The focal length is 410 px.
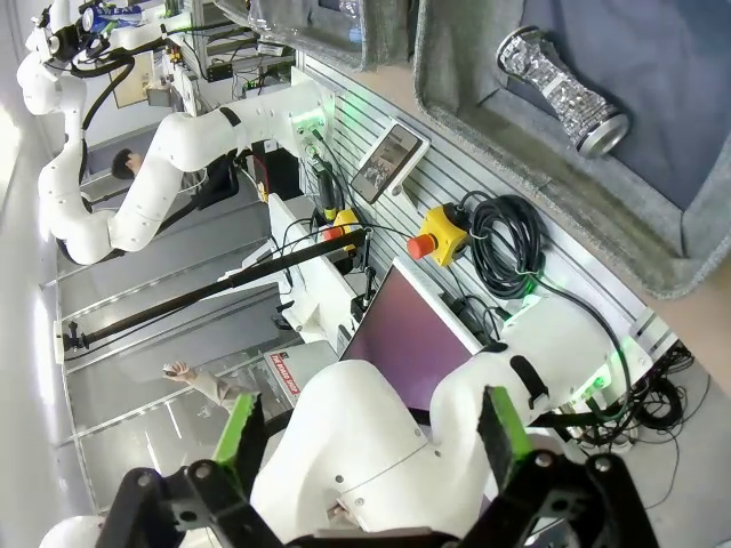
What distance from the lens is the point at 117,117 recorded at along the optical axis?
4.15m

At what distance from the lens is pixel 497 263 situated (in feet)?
2.07

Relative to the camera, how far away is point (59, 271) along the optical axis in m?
3.33

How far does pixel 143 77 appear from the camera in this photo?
237.8 centimetres

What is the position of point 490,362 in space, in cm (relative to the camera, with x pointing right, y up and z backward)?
(14.7, -9.4, -46.1)

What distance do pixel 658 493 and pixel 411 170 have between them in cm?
159.8

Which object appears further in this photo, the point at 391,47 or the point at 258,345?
the point at 258,345

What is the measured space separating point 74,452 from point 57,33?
9.269ft

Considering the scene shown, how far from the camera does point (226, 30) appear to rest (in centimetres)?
185.2

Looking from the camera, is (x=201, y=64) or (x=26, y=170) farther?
(x=26, y=170)

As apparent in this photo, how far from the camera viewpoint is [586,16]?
24.0 cm

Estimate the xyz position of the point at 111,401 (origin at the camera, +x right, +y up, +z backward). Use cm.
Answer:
(-195.5, -91.8, -266.9)

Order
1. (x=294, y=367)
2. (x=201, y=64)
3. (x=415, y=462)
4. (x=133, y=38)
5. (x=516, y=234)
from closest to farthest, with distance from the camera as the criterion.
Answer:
(x=415, y=462)
(x=516, y=234)
(x=294, y=367)
(x=133, y=38)
(x=201, y=64)

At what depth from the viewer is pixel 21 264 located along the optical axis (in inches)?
103.67

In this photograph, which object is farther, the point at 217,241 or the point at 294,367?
the point at 217,241

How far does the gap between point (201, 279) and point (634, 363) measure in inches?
143.21

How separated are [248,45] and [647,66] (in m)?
2.43

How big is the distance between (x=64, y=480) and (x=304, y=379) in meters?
2.38

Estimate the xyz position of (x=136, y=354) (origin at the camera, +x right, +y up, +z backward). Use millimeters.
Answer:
(-1867, -590, -2982)

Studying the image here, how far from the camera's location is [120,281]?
11.137ft

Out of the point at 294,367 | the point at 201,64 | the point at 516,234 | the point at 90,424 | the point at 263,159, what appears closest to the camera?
the point at 516,234

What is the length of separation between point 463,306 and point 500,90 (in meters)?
0.48

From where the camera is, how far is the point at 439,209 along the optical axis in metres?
0.68
